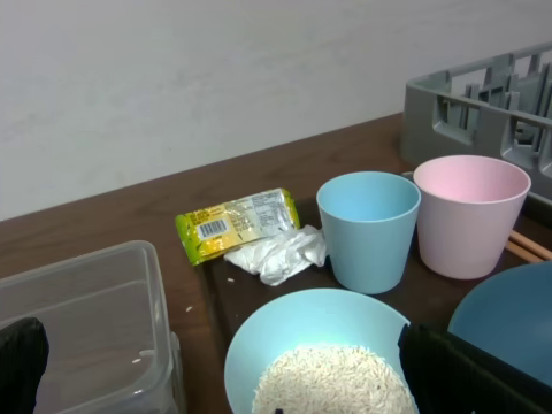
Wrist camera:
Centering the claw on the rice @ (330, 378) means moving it 2.7 in right and 5.2 in down.
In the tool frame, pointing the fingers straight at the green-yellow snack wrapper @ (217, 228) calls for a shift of 0.4 in left and 4.5 in down.
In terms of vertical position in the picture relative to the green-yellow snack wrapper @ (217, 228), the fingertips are further down.
